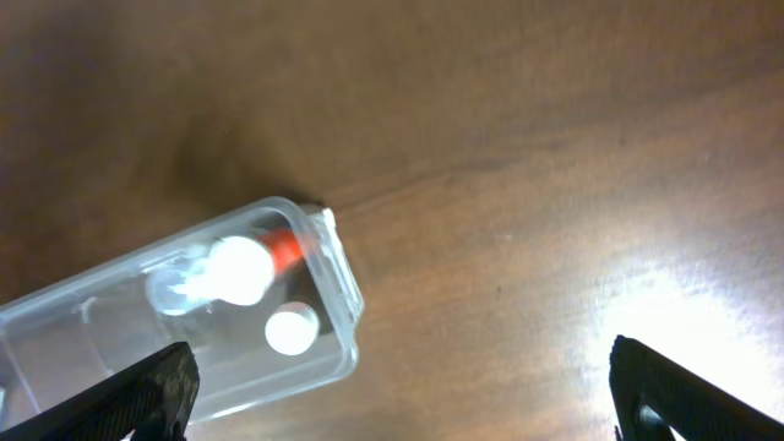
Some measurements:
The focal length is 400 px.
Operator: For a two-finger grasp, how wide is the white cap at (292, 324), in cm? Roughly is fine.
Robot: 4 cm
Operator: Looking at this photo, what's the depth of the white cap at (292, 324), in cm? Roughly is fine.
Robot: 25 cm
